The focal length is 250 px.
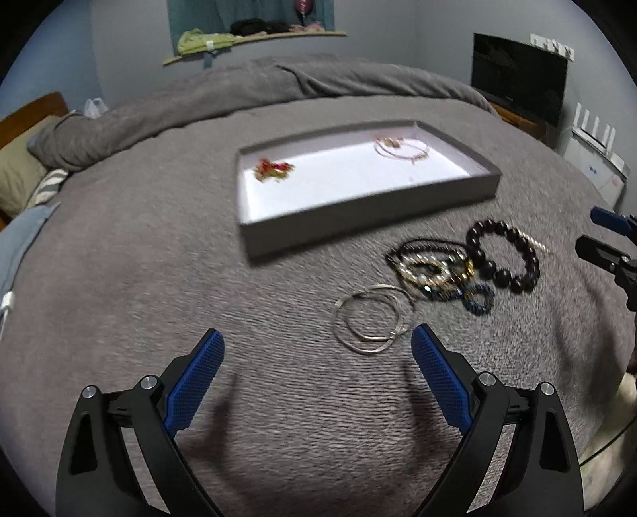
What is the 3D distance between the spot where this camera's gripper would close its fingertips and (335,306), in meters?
0.038

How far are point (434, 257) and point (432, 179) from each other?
13.3cm

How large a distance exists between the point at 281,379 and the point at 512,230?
246mm

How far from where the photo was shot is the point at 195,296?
0.599 feet

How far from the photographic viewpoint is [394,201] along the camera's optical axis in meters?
0.198

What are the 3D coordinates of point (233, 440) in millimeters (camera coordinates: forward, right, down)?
(102, -46, 97)

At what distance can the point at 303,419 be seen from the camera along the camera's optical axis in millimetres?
111

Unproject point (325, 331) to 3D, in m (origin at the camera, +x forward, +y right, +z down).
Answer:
(0.153, 0.005, 0.044)

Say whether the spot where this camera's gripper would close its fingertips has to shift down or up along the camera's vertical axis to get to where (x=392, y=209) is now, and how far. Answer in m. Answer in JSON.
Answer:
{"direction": "up", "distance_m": 0.081}

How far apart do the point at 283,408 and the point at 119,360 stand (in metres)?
0.139

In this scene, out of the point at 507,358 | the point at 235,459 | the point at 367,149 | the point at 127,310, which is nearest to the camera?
the point at 235,459

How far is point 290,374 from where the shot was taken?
0.132 m

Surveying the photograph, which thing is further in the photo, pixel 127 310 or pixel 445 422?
pixel 127 310

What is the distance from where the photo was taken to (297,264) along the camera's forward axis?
0.642ft

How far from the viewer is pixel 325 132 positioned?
1.044 ft

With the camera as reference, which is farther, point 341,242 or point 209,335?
point 341,242

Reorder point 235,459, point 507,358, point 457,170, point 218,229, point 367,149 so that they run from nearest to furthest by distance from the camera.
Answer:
point 235,459
point 507,358
point 218,229
point 457,170
point 367,149

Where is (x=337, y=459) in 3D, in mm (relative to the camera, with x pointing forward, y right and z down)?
(94, 9, 99)

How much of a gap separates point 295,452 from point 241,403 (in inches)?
1.65

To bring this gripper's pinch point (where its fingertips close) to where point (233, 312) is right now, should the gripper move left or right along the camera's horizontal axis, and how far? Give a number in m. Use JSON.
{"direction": "left", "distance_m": 0.061}

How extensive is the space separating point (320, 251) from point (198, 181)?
23.7 centimetres

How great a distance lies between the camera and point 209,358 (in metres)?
0.098

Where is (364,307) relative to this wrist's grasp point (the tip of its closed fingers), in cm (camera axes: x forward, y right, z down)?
(3.3, 3.1, -0.5)

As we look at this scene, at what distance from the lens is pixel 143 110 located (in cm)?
54.8

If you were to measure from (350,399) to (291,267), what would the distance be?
111mm

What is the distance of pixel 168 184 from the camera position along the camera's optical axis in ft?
1.063

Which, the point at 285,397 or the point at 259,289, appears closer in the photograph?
the point at 285,397
